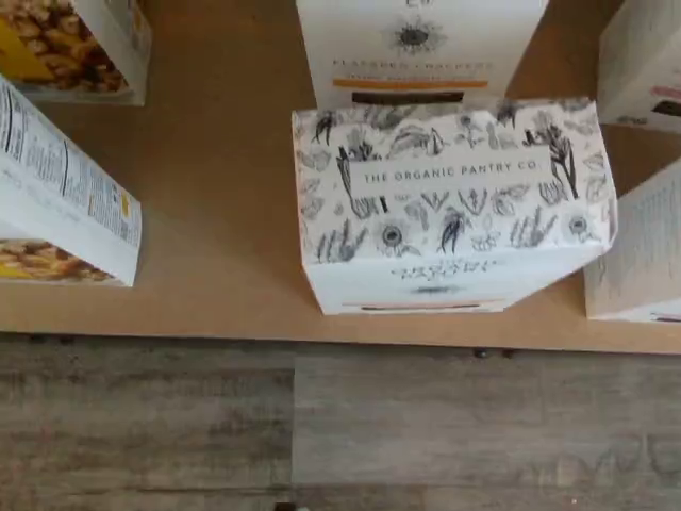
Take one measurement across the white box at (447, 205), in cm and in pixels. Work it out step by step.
Actual size ~ 12.3 cm
Opposite edges: (298, 216), (615, 194)
Apparent size = sqrt((615 - 298)**2 + (216 - 194)**2) = 318 px
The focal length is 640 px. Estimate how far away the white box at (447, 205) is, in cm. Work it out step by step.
Depth = focal length * actual size / apparent size = 640 * 12.3 / 318 = 24.8 cm
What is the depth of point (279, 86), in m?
0.455
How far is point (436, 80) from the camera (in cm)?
37.9
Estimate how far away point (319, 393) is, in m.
0.486
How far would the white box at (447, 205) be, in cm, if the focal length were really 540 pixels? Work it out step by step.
Depth = focal length * actual size / apparent size = 540 * 12.3 / 318 = 20.9 cm
